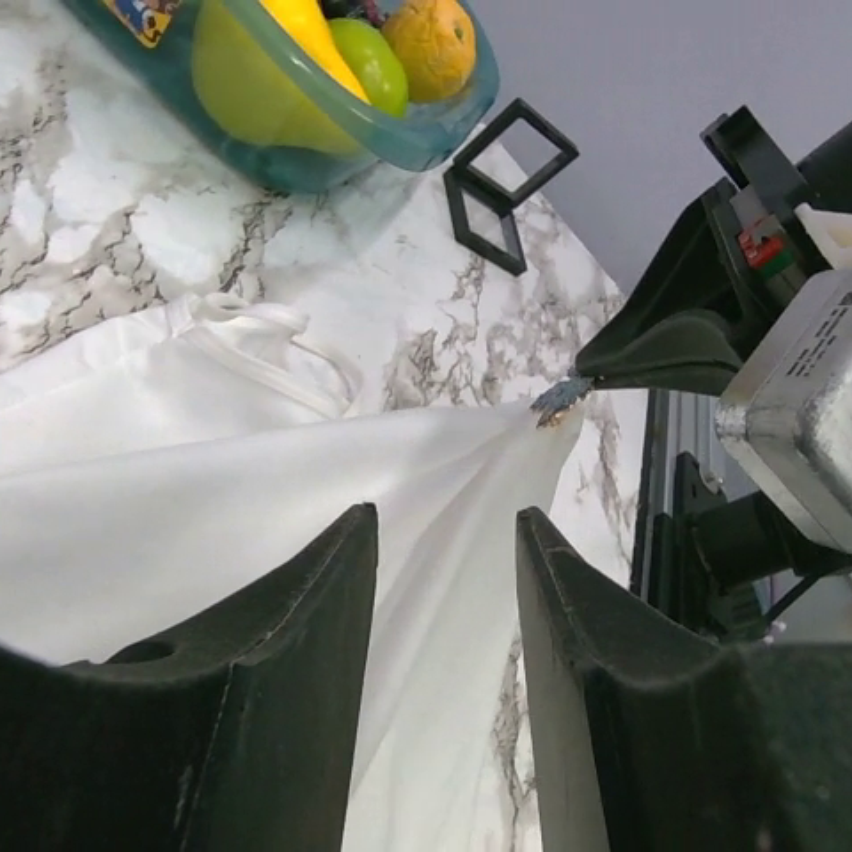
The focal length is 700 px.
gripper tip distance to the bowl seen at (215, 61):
27 cm
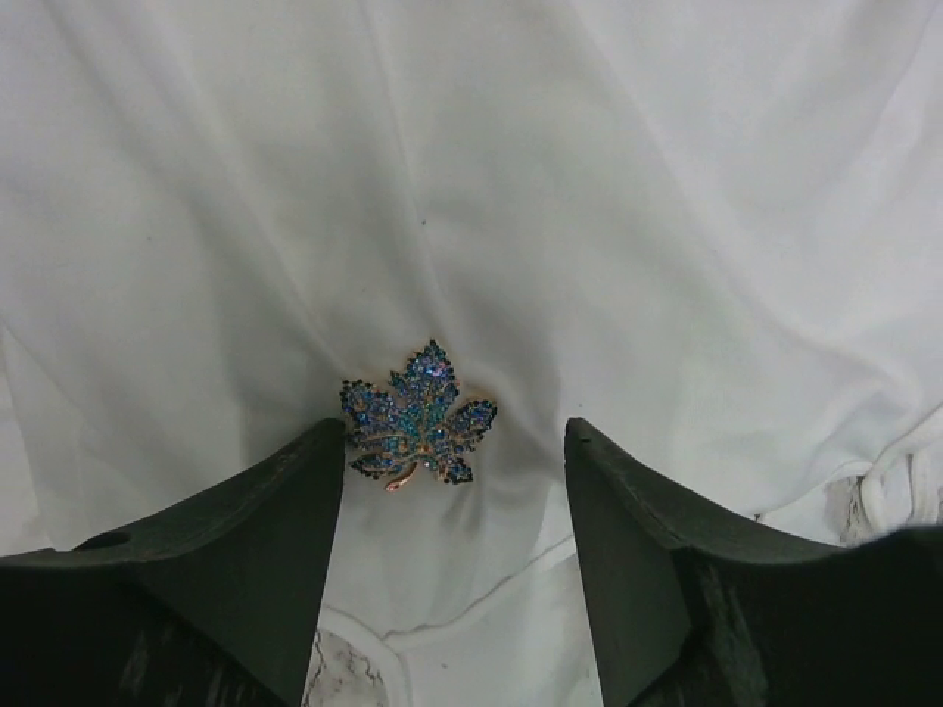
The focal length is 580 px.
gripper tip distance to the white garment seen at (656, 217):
8 cm
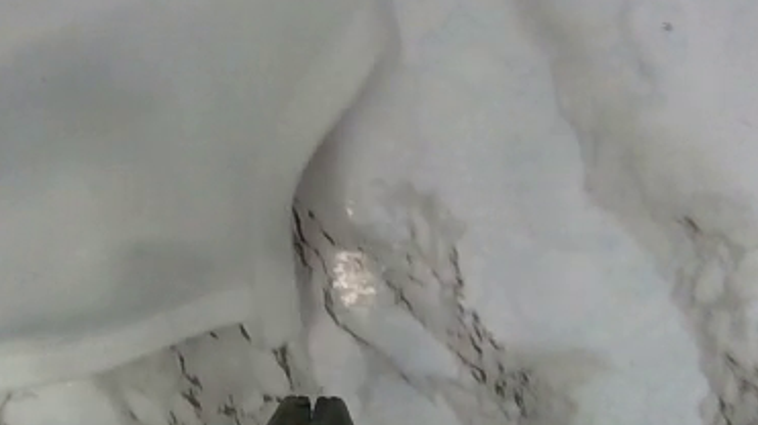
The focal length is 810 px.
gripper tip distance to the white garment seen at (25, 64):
8 cm
